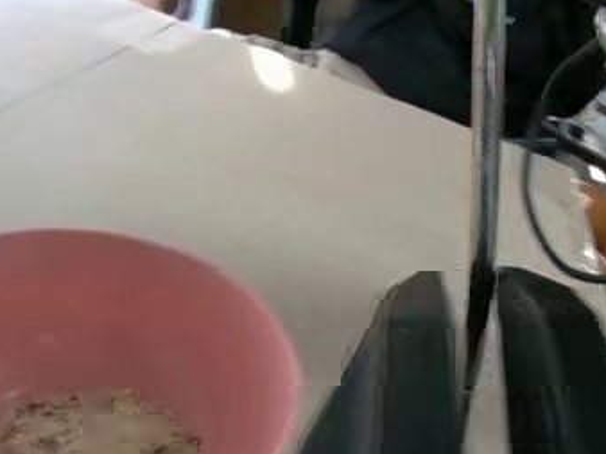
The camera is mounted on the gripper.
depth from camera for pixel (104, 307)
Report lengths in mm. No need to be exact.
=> About 269mm.
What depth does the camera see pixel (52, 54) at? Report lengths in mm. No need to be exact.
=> About 551mm.
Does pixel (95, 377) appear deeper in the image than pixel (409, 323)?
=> Yes.
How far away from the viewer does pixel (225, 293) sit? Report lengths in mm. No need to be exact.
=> About 257mm.
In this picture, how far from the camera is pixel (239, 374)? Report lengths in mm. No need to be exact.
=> About 250mm.
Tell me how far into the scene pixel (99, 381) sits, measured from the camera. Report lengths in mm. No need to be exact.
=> About 273mm.
